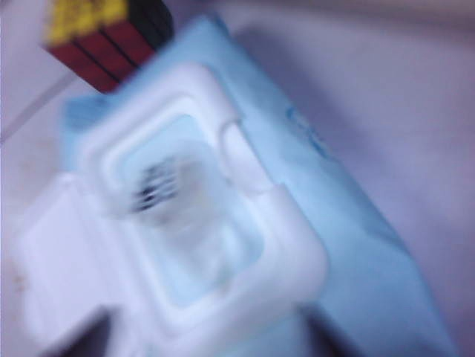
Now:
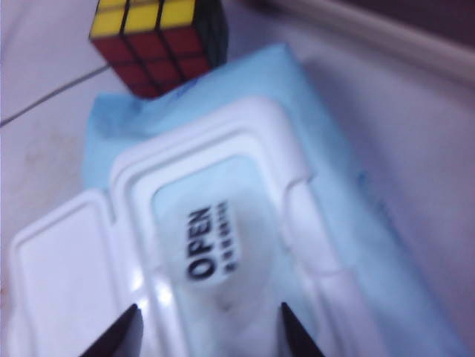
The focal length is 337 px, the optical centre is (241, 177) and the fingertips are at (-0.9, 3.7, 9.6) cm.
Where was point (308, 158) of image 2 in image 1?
[237, 105]
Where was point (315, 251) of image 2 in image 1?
[250, 177]
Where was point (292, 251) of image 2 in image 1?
[232, 180]
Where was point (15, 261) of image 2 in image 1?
[16, 249]
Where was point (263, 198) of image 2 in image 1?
[201, 144]
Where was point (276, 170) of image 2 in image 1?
[209, 119]
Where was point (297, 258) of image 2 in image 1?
[237, 186]
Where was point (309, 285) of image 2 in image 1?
[250, 205]
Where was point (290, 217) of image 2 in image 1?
[226, 155]
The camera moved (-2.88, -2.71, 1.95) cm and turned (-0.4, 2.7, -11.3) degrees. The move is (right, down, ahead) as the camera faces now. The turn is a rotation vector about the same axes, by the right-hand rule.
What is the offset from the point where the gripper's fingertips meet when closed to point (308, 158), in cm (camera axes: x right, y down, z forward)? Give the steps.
In image 1: (237, 105)
Lens distortion: small
Without the rotation = (237, 105) rotated by (0.4, -2.7, 11.3) degrees = (236, 102)
Disparity in x = 236 - 308 = -72 px
Pixels from centre = 236 - 241 = -5 px
Depth = (focal length × move right - pixels from centre × move ahead) / disparity = (337 × (-2.88) - (-5) × 1.95) / (-72) = (-970.56 - (-9.75)) / (-72) = -960.81 / (-72) = 13.3 cm
Right of the camera = (x - centre x) × depth / focal length = (308 - 241) × 13.3 / 337 = 2.6 cm
Down from the camera = (y - centre y) × depth / focal length = (158 - 177) × 13.3 / 337 = -0.7 cm
From the fingertips = (right, down, depth) - fingertips = (2.6, -0.7, 13.3) - (-0.9, 3.7, 9.6) = (3.5, -4.4, 3.7) cm
Is that point where the fingertips would close? no
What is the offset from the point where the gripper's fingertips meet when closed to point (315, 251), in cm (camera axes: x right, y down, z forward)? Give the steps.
In image 1: (250, 177)
Lens distortion: small
Without the rotation = (250, 177) rotated by (0.4, -2.7, 11.3) degrees = (234, 175)
Disparity in x = 234 - 315 = -81 px
Pixels from centre = 234 - 241 = -7 px
Depth = (focal length × move right - pixels from centre × move ahead) / disparity = (337 × (-2.88) - (-7) × 1.95) / (-81) = (-970.56 - (-13.65)) / (-81) = -956.91 / (-81) = 11.8 cm
Right of the camera = (x - centre x) × depth / focal length = (315 - 241) × 11.8 / 337 = 2.6 cm
Down from the camera = (y - centre y) × depth / focal length = (251 - 177) × 11.8 / 337 = 2.6 cm
From the fingertips = (right, down, depth) - fingertips = (2.6, 2.6, 11.8) - (-0.9, 3.7, 9.6) = (3.5, -1.1, 2.2) cm
Is that point where the fingertips would close? no
